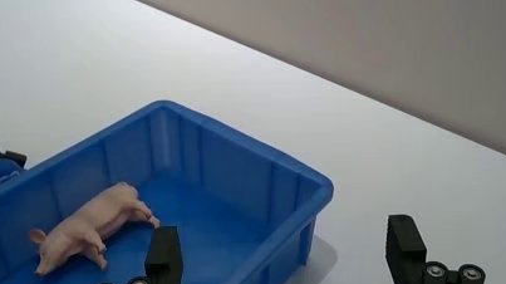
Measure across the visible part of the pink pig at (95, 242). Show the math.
Real size ≈ 4.5 cm
Edge pixels: (77, 210), (106, 263)
Size in the image = sqrt((106 - 77)^2 + (263 - 210)^2) = 60 px
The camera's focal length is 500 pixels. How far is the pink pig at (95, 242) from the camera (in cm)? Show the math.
Distance from the camera = focal length * real size / size in the image = 500 * 4.5 / 60 = 37.5 cm
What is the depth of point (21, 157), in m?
0.435
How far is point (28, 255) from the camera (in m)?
0.360
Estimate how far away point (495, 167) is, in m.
0.487
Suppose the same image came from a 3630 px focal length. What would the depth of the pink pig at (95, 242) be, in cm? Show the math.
Distance from the camera = focal length * real size / size in the image = 3630 * 4.5 / 60 = 272.2 cm
